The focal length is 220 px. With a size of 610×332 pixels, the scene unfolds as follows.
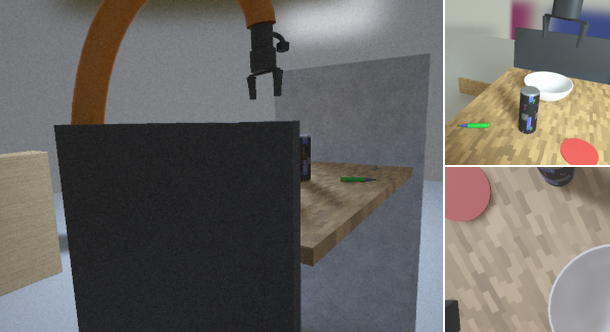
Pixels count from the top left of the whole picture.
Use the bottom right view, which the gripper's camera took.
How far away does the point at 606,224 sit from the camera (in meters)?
0.340

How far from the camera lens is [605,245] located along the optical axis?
0.283 metres

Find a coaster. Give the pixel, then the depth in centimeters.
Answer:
(458, 189), 37.2 centimeters

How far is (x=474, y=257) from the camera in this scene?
38.8 centimetres

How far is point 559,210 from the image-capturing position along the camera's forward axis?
351 millimetres

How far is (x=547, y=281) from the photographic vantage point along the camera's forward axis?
0.371 meters

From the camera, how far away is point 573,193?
13.51 inches
